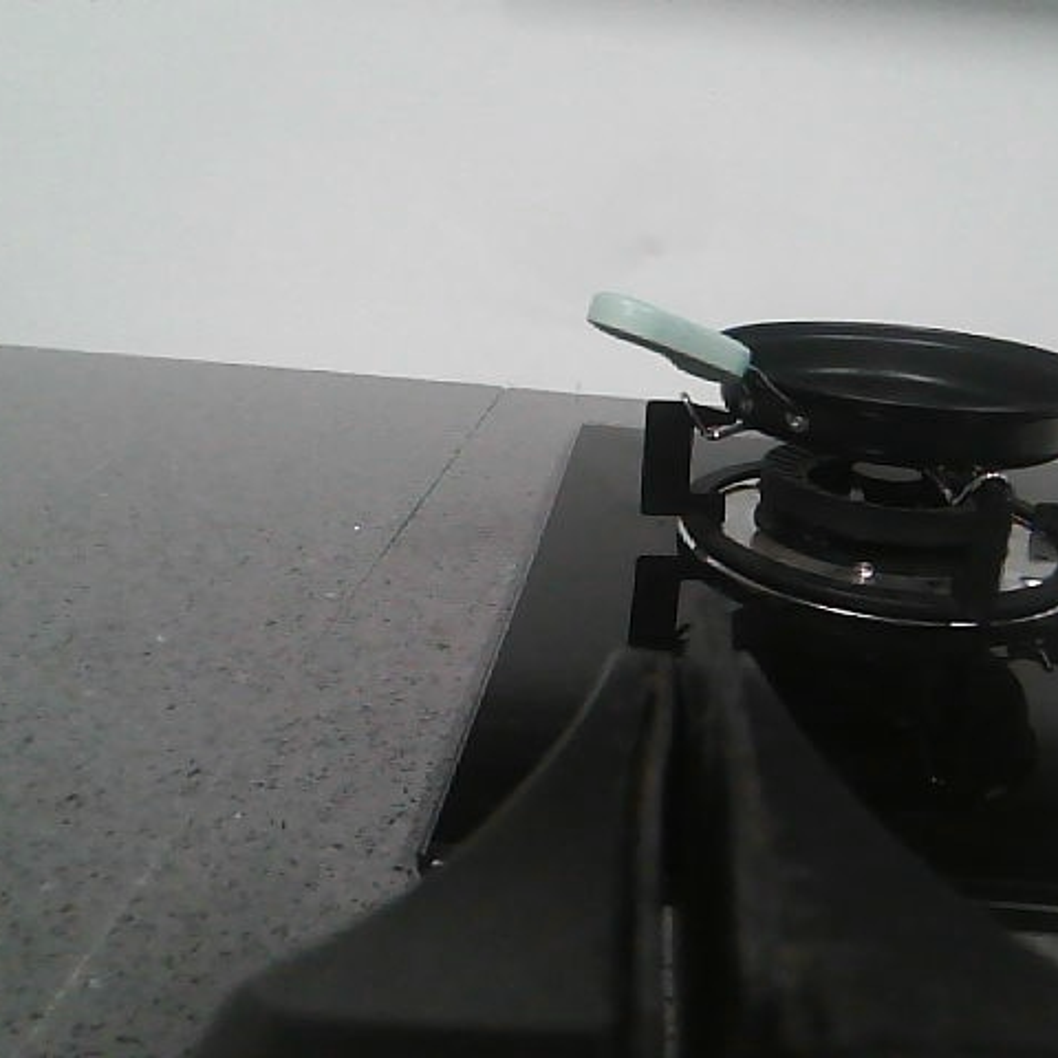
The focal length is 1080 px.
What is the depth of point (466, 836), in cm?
26.1
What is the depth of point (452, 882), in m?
0.071
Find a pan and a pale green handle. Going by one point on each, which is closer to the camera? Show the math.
Pan: at (869, 375), depth ≈ 51.1 cm
Pale green handle: at (693, 347), depth ≈ 34.2 cm
Compare the depths: 34.2 < 51.1
Closer to the camera: pale green handle
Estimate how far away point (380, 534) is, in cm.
45.2
